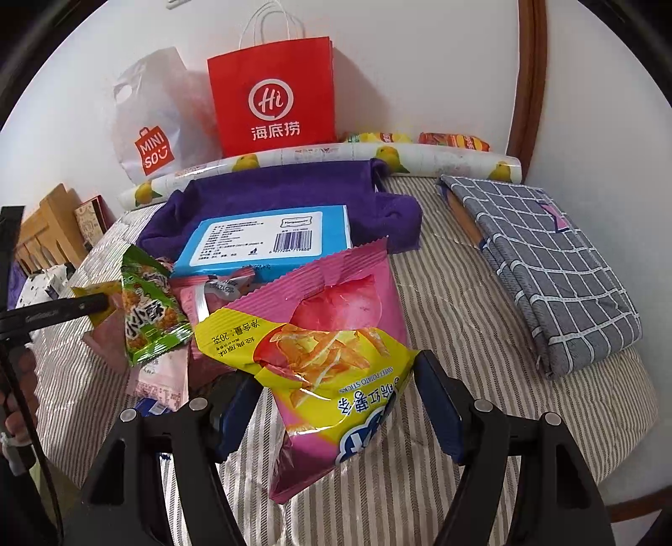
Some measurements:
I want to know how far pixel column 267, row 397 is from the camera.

About 172 mm

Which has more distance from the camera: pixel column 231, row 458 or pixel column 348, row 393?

Pixel column 231, row 458

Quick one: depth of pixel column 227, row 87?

About 335 mm

